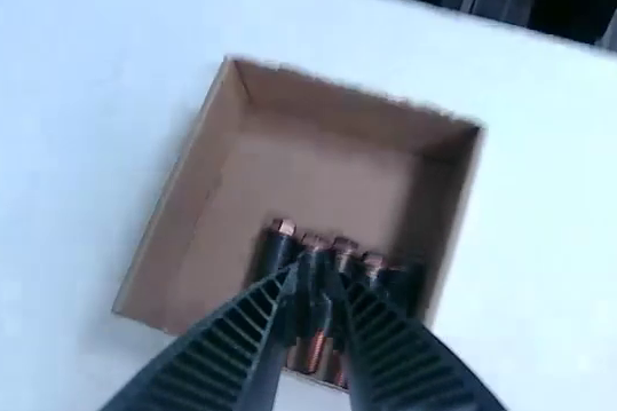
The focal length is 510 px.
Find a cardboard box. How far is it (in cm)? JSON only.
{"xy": [374, 168], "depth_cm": 32.0}
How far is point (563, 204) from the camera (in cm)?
30.9
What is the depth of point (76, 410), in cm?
28.0
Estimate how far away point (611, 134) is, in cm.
32.2
